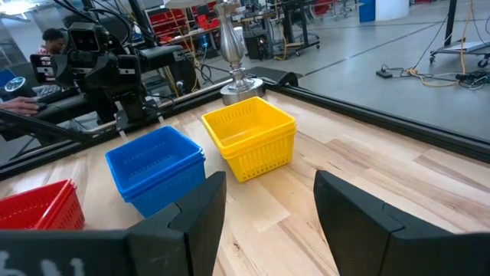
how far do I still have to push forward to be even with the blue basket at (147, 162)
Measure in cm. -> approximately 30.5 centimeters
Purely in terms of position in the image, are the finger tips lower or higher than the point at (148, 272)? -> higher
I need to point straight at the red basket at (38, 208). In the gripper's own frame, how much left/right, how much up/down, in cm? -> left by 31.2 centimeters / down by 16.4 centimeters
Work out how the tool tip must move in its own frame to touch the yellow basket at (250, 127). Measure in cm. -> left by 0.3 centimeters / down by 9.6 centimeters / forward by 37.2 centimeters
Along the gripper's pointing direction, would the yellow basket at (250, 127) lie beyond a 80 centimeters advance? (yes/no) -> no
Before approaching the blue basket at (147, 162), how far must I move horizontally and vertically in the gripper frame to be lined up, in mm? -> left by 187 millimeters / down by 139 millimeters
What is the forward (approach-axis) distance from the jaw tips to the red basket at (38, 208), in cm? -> approximately 20.5 centimeters
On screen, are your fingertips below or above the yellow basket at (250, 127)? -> below
